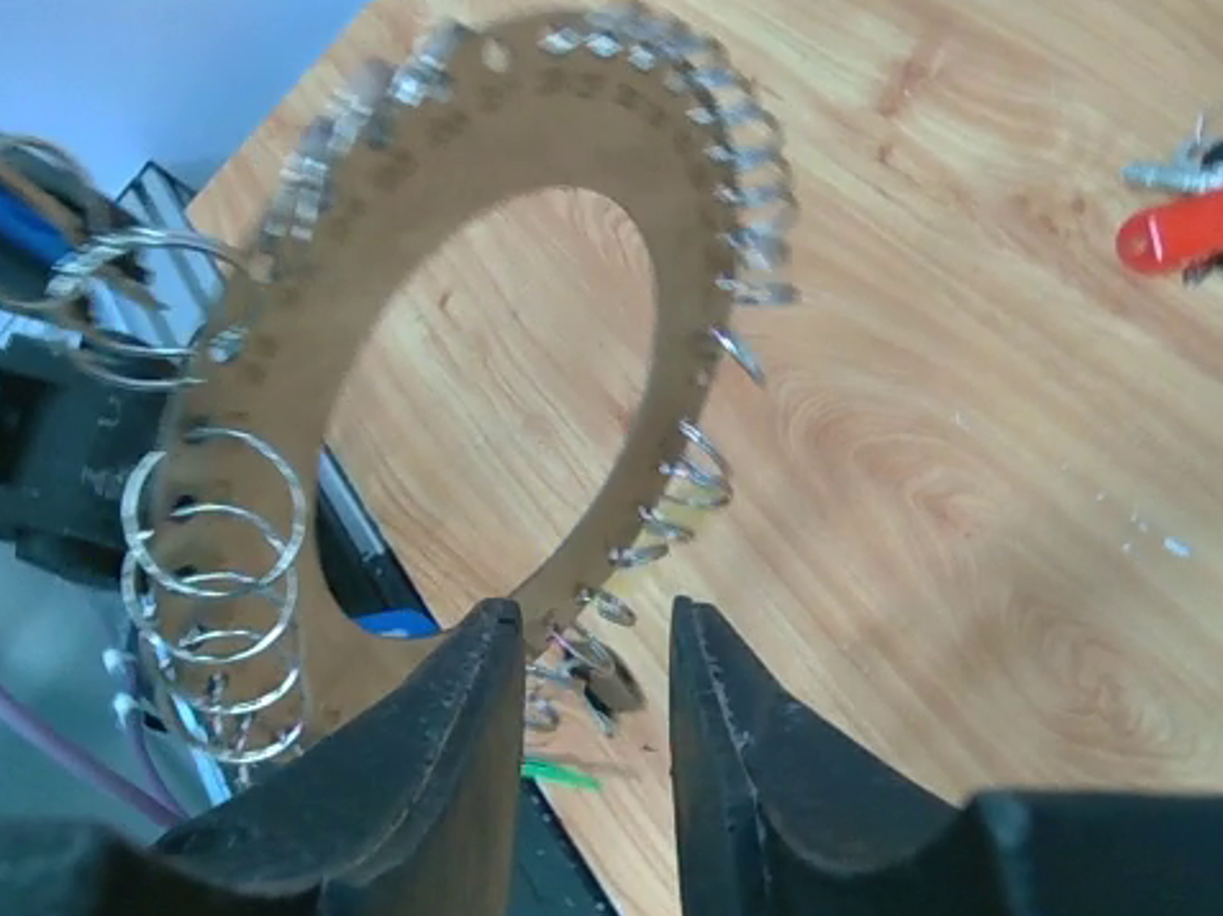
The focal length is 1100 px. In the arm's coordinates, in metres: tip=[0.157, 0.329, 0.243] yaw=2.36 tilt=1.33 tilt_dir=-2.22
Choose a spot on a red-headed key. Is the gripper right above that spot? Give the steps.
Red-headed key: at (1185, 232)
Going straight down, the gripper lands at: (941, 821)
Gap right in the image ≈ 0.102 m
Gap up in the image ≈ 0.171 m
Image right, in the arm's axes = (cos(yaw), sin(yaw)) = (cos(2.36), sin(2.36)) = (-0.710, 0.704)
Image up, in the arm's axes = (-sin(yaw), cos(yaw)) = (-0.704, -0.710)
Move = gap right · image right + gap up · image up = 0.102 · (-0.710, 0.704) + 0.171 · (-0.704, -0.710) = (-0.193, -0.050) m
Target = tip + move = (0.157, 0.329) + (-0.193, -0.050) = (-0.036, 0.279) m
Length of the move = √((-0.193)² + (-0.050)²) = 0.199 m
Lined up (within 0.02 m)? 0.199 ≥ 0.02, so no
